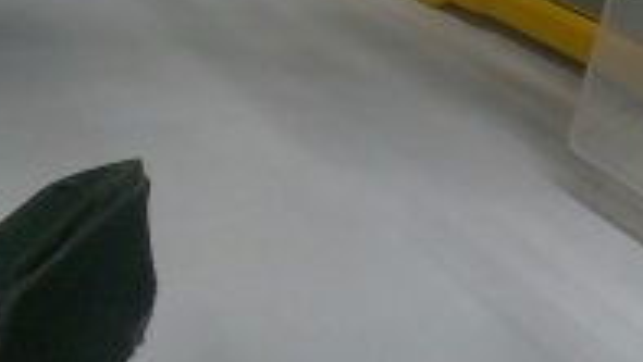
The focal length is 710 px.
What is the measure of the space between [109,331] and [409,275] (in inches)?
5.52

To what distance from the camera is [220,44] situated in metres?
0.323

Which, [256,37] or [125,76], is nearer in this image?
[125,76]

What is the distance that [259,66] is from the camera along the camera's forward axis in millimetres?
308

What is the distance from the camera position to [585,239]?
0.760ft

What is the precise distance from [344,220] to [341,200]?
0.033 ft

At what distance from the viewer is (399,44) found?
1.091ft

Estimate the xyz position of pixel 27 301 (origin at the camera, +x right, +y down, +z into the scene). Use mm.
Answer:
(-28, 11, 71)

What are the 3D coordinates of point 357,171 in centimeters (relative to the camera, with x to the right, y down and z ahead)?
(1.3, -0.4, 25.5)

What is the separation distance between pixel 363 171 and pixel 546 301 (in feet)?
0.261

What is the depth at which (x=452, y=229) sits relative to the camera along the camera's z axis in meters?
0.233

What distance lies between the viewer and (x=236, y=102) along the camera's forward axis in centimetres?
28.6

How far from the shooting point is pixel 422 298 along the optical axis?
209mm

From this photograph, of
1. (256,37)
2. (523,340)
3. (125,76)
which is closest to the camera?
(523,340)

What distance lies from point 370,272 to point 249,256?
3.7 centimetres

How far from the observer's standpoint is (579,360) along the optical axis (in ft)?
0.634

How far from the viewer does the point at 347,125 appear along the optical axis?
278 millimetres

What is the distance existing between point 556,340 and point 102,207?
152 millimetres

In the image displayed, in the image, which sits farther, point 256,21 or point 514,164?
point 256,21

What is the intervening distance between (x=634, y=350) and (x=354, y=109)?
0.141 meters

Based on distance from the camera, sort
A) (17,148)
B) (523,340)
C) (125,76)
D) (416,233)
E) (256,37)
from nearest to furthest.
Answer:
(523,340), (416,233), (17,148), (125,76), (256,37)

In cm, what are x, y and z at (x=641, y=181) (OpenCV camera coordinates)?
(10.1, 0.0, 21.7)

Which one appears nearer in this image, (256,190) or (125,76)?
(256,190)
